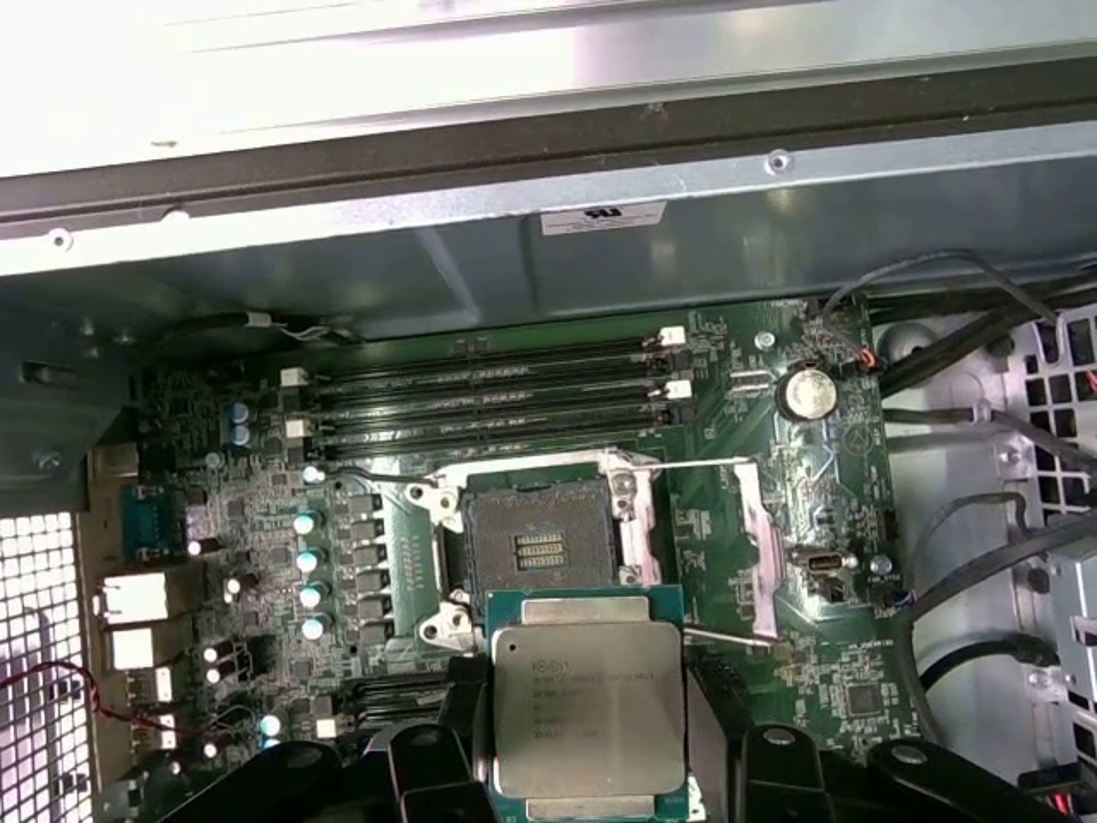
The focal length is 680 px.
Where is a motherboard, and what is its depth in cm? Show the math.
Pixel: (355, 492)
Endpoints: (112, 590), (894, 522)
Apparent span = sqrt((894 - 112)^2 + (590 - 522)^2) = 785 px
Actual span ≈ 29.7 cm
Depth = focal length * actual span / apparent span = 680 * 29.7 / 785 = 25.7 cm
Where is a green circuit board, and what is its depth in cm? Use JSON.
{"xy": [424, 403], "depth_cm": 27.5}
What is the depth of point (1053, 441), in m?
0.257
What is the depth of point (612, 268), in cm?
21.1
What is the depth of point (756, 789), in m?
0.092
